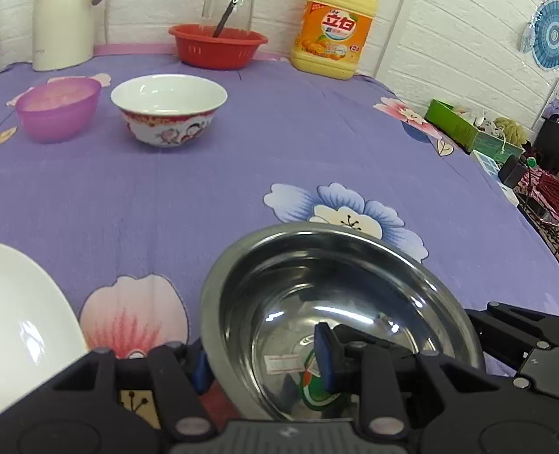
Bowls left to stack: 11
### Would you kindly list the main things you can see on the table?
Several bowls, a yellow container, a green box, a white dish

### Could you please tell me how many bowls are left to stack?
11 bowls

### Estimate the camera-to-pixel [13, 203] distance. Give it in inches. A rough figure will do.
8 in

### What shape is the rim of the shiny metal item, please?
Round

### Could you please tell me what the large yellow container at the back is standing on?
The purple tablecloth

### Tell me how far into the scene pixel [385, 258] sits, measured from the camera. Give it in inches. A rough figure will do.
7 in

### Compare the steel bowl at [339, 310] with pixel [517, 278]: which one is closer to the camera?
the steel bowl at [339, 310]

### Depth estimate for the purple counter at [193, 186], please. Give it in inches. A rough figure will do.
10 in

